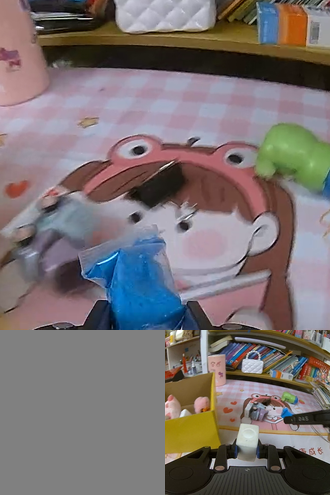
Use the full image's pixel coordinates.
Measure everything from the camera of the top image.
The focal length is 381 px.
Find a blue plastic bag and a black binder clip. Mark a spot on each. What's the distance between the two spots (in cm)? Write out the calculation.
Blue plastic bag: at (142, 284), depth ≈ 13.4 cm
Black binder clip: at (158, 186), depth ≈ 28.4 cm
Gap in the image plane ≈ 4.9 cm
Depth gap = 28.4 − 13.4 = 15.0 cm
Total distance = √(gap in the image plane² + depth gap²) = √(4.9² + 15.0²) = 15.8 cm
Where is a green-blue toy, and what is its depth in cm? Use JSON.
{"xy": [306, 161], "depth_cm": 25.6}
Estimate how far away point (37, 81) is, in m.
0.436
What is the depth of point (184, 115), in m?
0.370
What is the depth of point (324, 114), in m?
0.347
